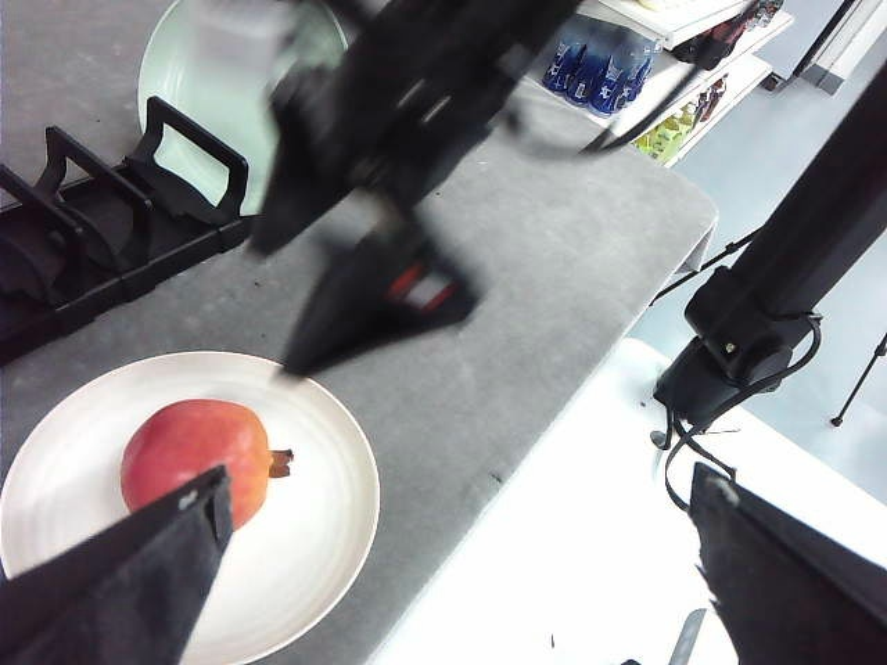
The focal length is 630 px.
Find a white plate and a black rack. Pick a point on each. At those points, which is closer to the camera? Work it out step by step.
White plate: at (294, 560), depth: about 37.4 cm
Black rack: at (136, 218), depth: about 44.6 cm
Depths: 37.4 < 44.6
Closer: white plate
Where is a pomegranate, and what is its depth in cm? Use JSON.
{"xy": [196, 435], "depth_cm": 32.5}
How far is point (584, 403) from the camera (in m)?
0.55
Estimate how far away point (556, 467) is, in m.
0.49
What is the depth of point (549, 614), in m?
0.41
